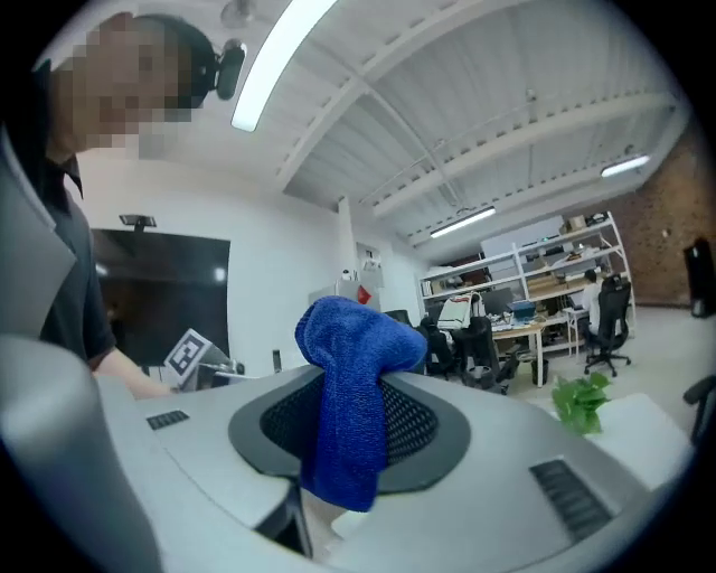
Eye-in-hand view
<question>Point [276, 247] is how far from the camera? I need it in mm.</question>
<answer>1632</answer>
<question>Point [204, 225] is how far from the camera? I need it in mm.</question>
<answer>1172</answer>
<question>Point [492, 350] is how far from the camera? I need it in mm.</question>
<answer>1158</answer>
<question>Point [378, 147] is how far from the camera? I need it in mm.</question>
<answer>1561</answer>
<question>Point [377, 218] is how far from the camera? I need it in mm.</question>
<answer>2647</answer>
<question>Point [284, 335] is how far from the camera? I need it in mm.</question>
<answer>1479</answer>
